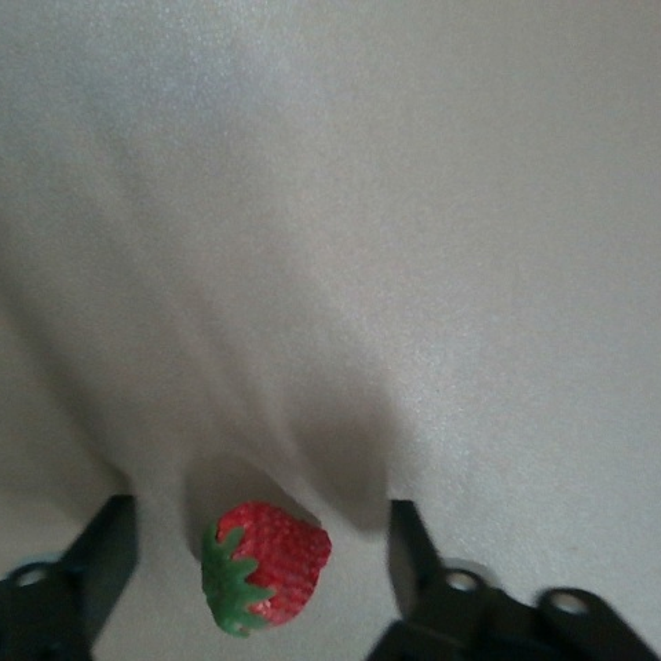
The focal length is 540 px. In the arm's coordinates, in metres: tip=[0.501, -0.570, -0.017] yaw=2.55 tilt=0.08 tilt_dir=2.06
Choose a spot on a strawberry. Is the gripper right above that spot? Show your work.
Strawberry: at (266, 557)
Going straight down, the gripper lands at: (262, 538)
Offset right in the image ≈ 0.001 m
Offset up in the image ≈ 0.009 m (measured in the arm's xy plane; from this camera angle, the point appears below the landing spot)
Image right, in the arm's axes = (cos(yaw), sin(yaw)) = (cos(2.55), sin(2.55)) = (-0.830, 0.558)
Image up, in the arm's axes = (-sin(yaw), cos(yaw)) = (-0.558, -0.830)
Move = offset right * image right + offset up * image up = 0.001 * (-0.830, 0.558) + 0.009 * (-0.558, -0.830) = (-0.006, -0.007) m
Goal = tip + move = (0.501, -0.570) + (-0.006, -0.007) = (0.495, -0.577) m
Distance to move = sqrt((-0.006)^2 + (-0.007)^2) = 0.009 m
Lined up (within 0.02 m)? 0.009 < 0.02, so yes
